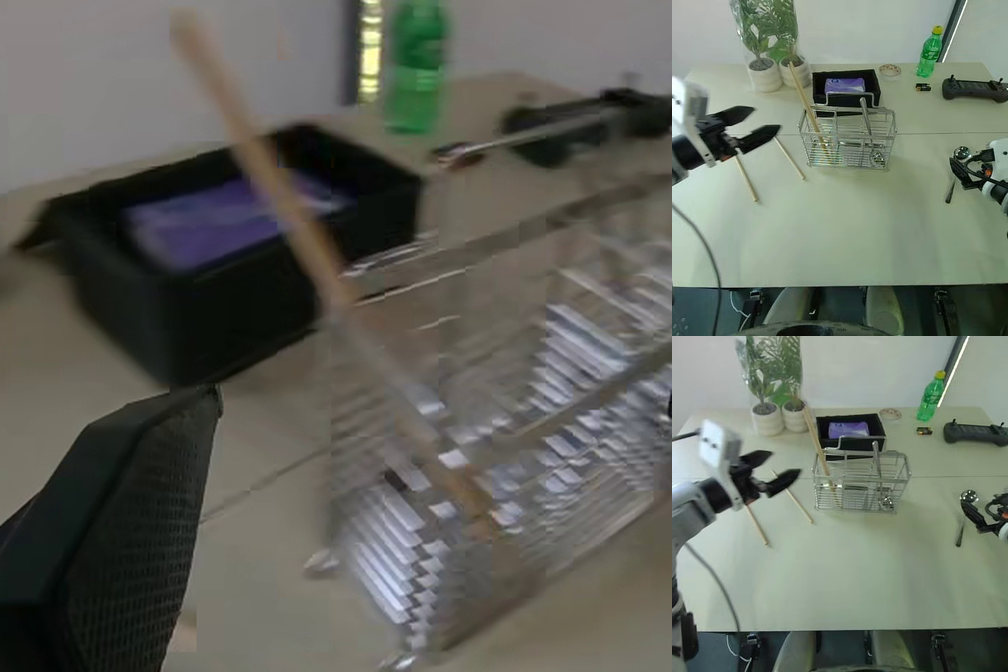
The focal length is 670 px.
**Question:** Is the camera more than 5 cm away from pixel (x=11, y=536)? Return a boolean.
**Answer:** true

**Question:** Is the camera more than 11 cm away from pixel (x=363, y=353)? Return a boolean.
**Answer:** true

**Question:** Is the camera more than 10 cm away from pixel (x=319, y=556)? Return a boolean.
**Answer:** true

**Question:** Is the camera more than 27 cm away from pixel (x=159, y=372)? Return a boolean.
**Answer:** true

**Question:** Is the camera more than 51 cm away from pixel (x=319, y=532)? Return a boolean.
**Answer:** false

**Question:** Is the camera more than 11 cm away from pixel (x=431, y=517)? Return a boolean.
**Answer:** true

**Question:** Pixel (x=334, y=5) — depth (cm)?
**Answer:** 90.7 cm

